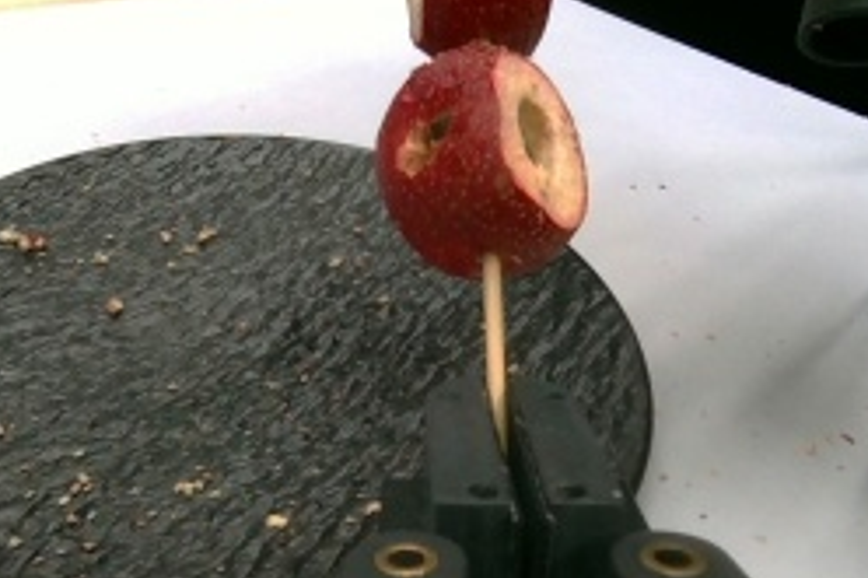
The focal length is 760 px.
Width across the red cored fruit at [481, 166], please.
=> About 26 millimeters
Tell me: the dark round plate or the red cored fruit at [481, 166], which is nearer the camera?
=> The red cored fruit
